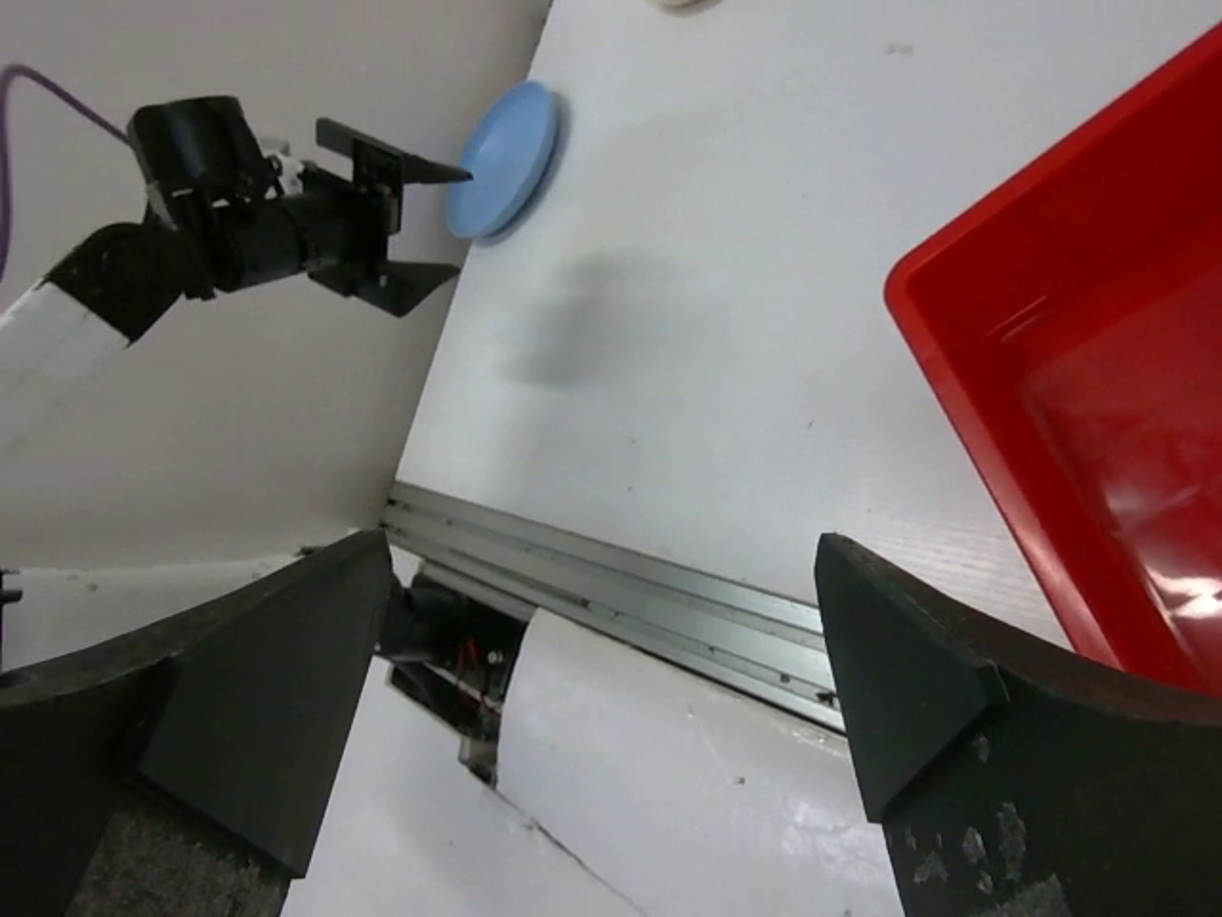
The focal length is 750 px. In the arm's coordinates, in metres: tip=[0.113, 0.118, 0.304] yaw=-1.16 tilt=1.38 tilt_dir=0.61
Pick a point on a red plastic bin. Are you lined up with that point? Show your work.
Red plastic bin: at (1058, 316)
Going straight down, the gripper lands at: (1082, 686)
Error right in the picture ≈ 0.032 m, ignoring height (the point only appears left of the landing spot because of the viewpoint)
Error up in the picture ≈ 0.176 m
Picture right, in the arm's axes = (cos(yaw), sin(yaw)) = (cos(-1.16), sin(-1.16)) = (0.399, -0.917)
Picture up, in the arm's axes = (-sin(yaw), cos(yaw)) = (0.917, 0.399)
Move = error right × picture right + error up × picture up = 0.032 × (0.399, -0.917) + 0.176 × (0.917, 0.399) = (0.174, 0.041) m
New position = tip + move = (0.113, 0.118) + (0.174, 0.041) = (0.287, 0.159) m
Distance to move = √(0.174² + 0.041²) = 0.179 m
Lined up (within 0.02 m)? 0.179 ≥ 0.02, so no
